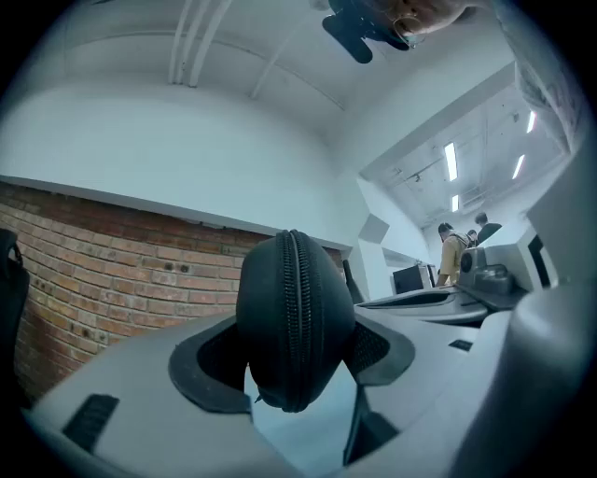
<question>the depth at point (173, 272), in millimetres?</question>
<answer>About 501 millimetres from the camera.</answer>
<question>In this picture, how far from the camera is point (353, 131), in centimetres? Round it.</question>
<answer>Estimated at 140 centimetres.</answer>
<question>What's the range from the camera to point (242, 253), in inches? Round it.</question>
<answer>About 28 inches from the camera.</answer>
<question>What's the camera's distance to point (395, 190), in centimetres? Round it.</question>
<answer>It's roughly 273 centimetres from the lens.</answer>
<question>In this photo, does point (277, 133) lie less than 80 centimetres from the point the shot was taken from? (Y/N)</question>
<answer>N</answer>
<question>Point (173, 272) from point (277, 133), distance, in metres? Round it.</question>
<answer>Straight line: 1.39 metres.</answer>
